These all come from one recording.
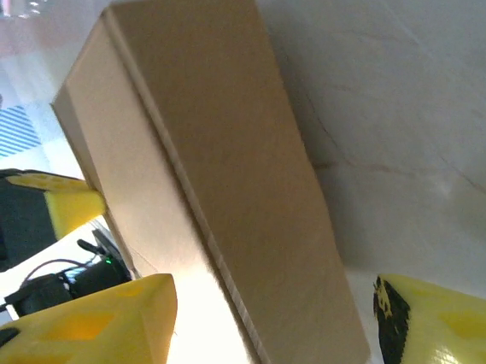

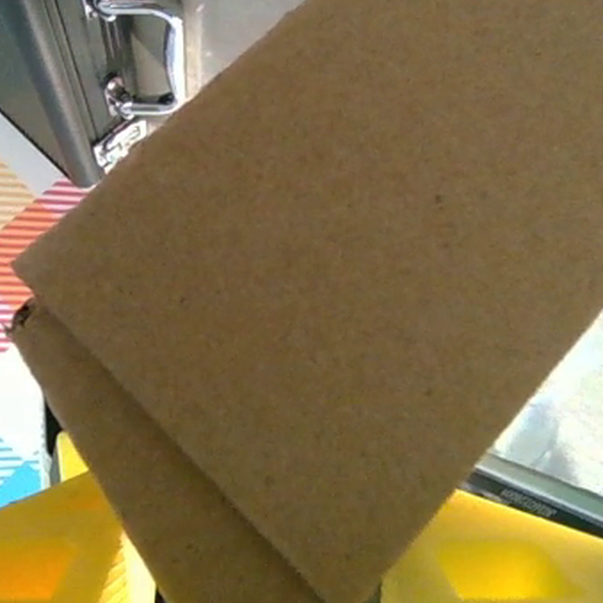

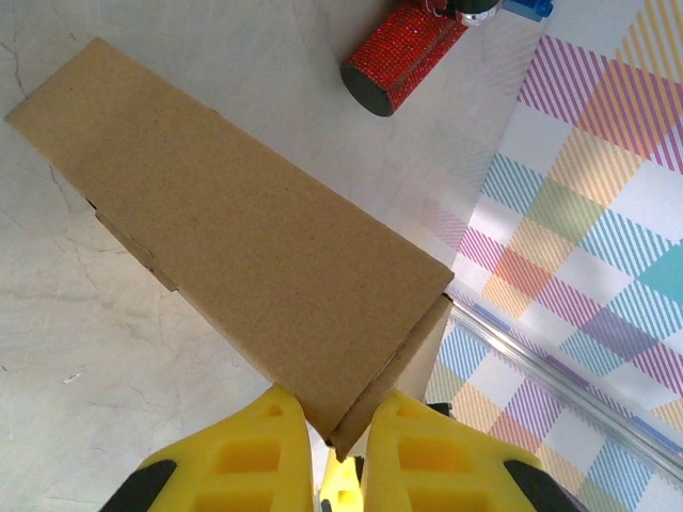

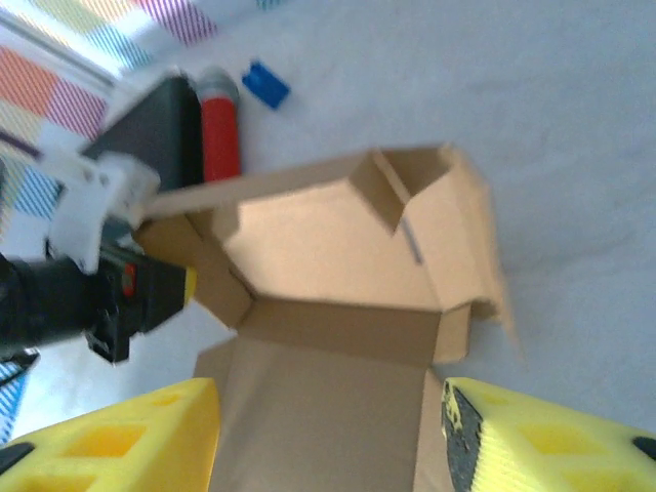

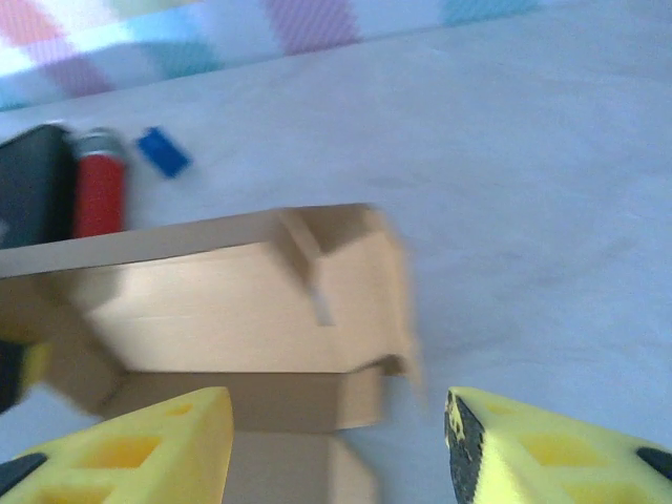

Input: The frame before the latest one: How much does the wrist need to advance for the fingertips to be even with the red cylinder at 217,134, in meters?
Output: About 0.396 meters.
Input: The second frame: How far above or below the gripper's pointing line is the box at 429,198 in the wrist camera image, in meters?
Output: Roughly 0.044 meters up.
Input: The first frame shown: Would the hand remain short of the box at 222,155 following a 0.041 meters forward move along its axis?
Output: no
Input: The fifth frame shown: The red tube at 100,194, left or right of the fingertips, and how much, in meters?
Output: For the red tube at 100,194: 0.233 meters to the left.
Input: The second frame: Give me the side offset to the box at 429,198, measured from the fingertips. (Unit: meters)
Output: Around 0.018 meters to the right.
